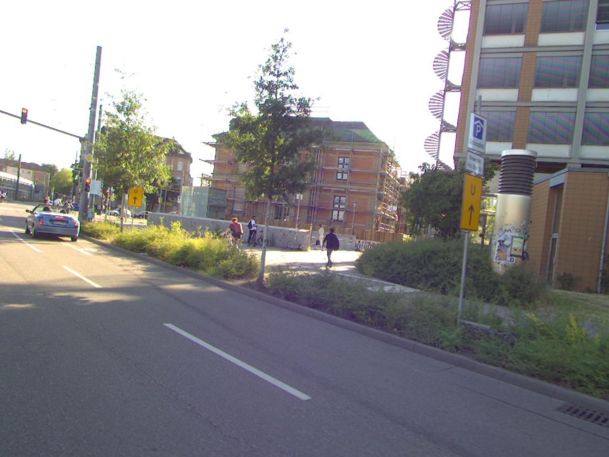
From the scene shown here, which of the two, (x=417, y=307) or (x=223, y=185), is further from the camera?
(x=223, y=185)

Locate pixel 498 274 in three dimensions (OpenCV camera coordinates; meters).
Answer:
(5.61, 1.28, 12.39)

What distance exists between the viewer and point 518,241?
12236mm

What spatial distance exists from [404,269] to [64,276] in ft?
32.2

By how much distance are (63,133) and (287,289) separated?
22183 mm

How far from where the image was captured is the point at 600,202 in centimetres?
1734

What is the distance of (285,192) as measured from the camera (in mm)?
11848

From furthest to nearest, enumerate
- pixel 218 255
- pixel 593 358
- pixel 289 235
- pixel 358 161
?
pixel 358 161
pixel 289 235
pixel 218 255
pixel 593 358

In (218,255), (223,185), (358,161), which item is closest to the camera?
(218,255)

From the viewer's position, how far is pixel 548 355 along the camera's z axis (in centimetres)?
569

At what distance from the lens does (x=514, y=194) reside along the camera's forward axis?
12.3 meters

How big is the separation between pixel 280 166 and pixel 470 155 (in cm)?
519

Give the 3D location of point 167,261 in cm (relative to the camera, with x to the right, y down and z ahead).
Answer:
(-439, 101, 1381)

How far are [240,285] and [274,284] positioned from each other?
1264 millimetres

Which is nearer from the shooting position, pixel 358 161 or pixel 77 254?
pixel 77 254

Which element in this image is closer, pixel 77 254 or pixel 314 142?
pixel 314 142

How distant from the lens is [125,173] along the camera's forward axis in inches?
733

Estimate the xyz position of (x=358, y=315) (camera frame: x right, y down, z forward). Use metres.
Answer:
(1.02, 1.59, 8.17)

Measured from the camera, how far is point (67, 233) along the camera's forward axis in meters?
18.0

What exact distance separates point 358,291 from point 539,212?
17.4 meters

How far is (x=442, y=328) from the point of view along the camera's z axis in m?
7.01

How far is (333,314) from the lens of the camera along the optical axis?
8.39 m

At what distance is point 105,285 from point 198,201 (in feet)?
110
